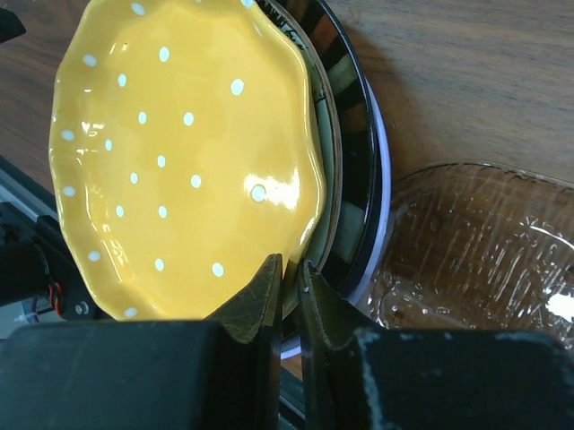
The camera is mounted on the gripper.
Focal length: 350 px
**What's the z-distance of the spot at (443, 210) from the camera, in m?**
0.190 metres.

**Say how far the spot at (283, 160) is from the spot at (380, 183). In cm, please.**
4.1 centimetres.

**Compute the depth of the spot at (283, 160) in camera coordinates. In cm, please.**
15.0 centimetres.

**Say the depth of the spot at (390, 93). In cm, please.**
19.4 centimetres.

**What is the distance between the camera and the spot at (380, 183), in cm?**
14.1 centimetres.

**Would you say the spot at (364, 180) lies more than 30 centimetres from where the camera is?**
No.

